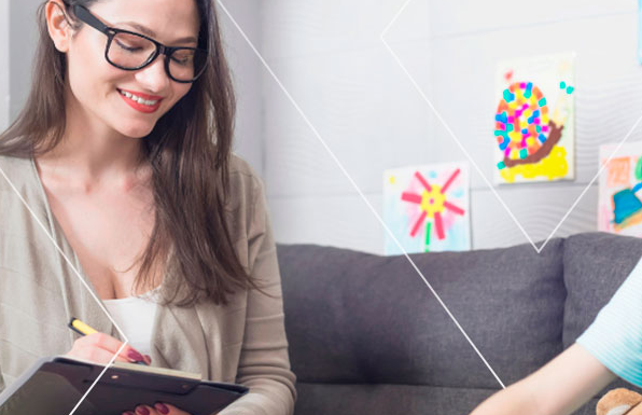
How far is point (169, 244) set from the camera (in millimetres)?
1137

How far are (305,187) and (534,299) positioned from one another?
715 millimetres

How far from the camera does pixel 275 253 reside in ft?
4.07

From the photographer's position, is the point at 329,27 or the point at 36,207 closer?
the point at 36,207

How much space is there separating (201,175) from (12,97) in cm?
29

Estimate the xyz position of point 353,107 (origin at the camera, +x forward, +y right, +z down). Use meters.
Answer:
(1.74, 0.06, -0.19)

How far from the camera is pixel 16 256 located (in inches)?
41.9

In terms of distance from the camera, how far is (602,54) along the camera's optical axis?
1.43m

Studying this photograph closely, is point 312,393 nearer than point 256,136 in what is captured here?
Yes

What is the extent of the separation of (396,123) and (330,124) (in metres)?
0.15

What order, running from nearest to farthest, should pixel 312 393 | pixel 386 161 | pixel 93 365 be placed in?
pixel 93 365 → pixel 312 393 → pixel 386 161

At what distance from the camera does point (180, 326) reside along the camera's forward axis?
1.11 m

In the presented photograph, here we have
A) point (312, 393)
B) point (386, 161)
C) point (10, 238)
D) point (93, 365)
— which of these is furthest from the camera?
point (386, 161)

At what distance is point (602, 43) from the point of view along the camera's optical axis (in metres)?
1.44

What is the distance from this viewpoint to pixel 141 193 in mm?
1168

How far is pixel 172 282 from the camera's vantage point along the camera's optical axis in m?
1.12

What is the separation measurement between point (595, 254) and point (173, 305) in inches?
20.7

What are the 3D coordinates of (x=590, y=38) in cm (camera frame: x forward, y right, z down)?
(145, 44, -27)

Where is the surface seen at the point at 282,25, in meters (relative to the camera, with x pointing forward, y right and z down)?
(1.83, -0.07, -0.36)

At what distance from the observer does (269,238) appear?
4.08 ft

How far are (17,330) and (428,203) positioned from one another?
2.57 feet

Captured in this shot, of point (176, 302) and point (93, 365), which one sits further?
point (176, 302)

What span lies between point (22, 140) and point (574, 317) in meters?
0.70
